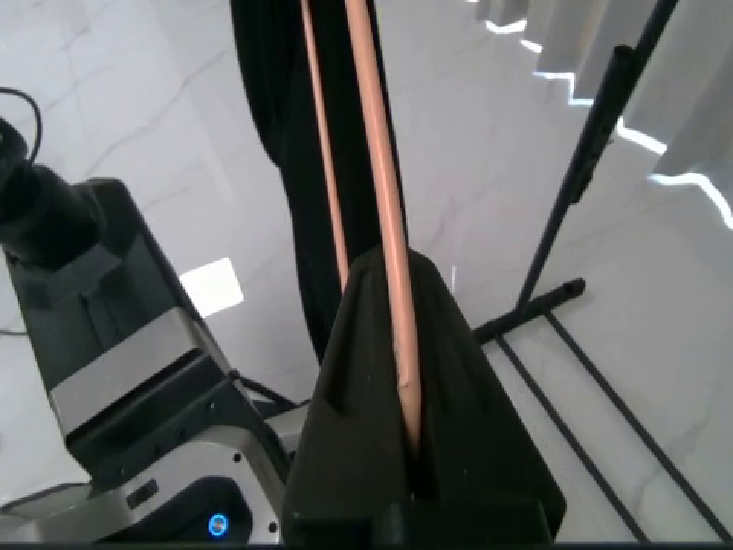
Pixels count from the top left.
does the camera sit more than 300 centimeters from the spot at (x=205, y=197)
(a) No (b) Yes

a

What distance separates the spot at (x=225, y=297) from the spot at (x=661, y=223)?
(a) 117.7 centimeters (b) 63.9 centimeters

a

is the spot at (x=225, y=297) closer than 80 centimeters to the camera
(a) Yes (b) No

b

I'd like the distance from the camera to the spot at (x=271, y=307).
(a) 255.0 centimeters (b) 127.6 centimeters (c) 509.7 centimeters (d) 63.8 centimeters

b

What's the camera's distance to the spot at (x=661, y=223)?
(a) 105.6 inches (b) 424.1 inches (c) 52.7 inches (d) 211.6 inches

c

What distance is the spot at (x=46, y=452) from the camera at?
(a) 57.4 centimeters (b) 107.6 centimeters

b

